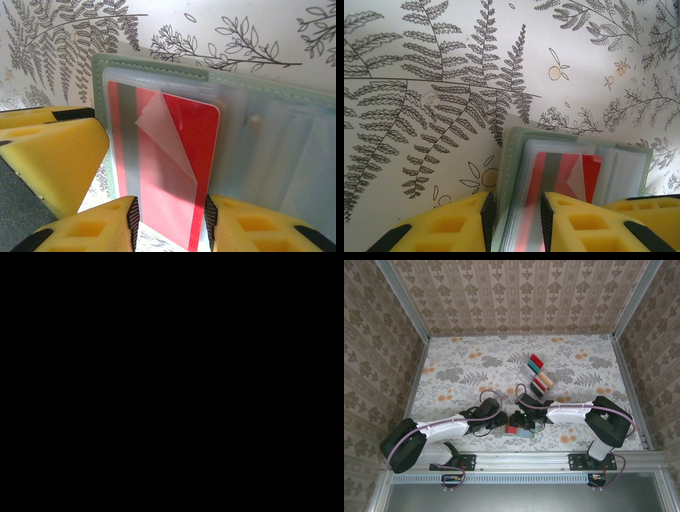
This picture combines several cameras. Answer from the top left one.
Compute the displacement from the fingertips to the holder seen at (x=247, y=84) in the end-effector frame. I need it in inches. right by 1.1; up by 2.1; forward by 0.2
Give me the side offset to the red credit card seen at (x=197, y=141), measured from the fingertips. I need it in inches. right by 0.4
